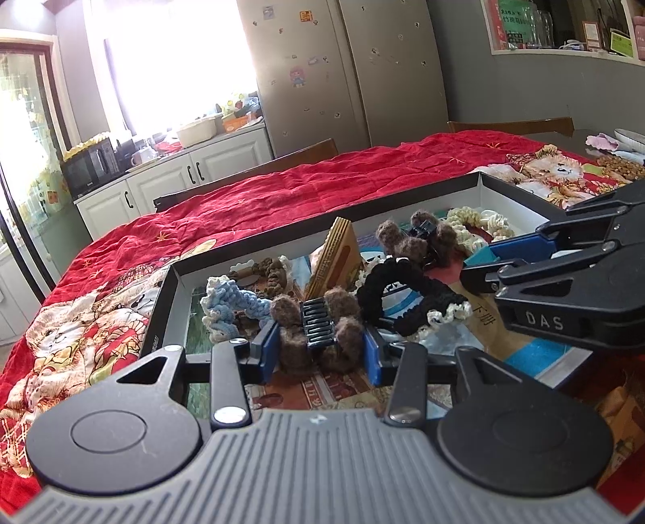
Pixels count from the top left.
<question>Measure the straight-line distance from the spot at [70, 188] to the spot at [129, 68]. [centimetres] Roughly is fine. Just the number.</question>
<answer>97</answer>
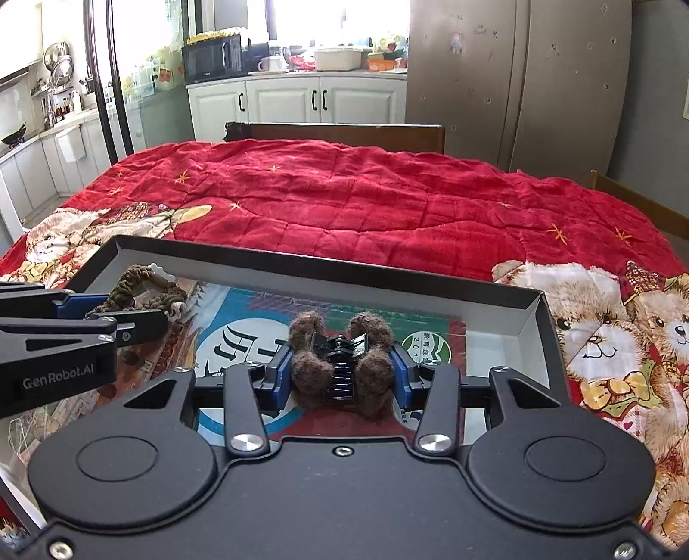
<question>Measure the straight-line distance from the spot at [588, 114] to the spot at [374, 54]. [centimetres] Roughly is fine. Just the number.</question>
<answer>114</answer>
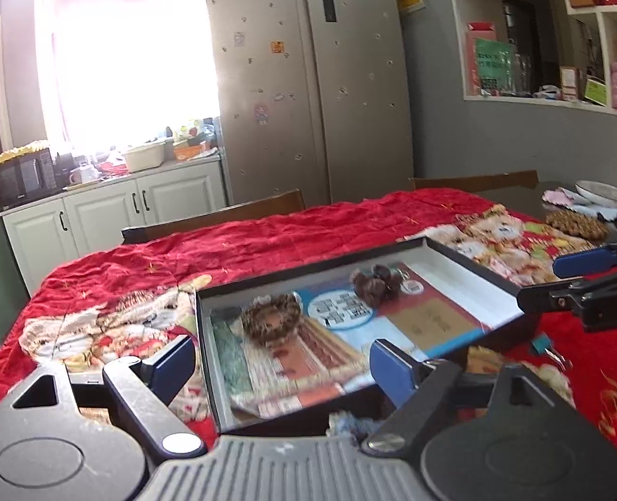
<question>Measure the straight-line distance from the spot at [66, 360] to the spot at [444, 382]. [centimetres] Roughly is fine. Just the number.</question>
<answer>42</answer>
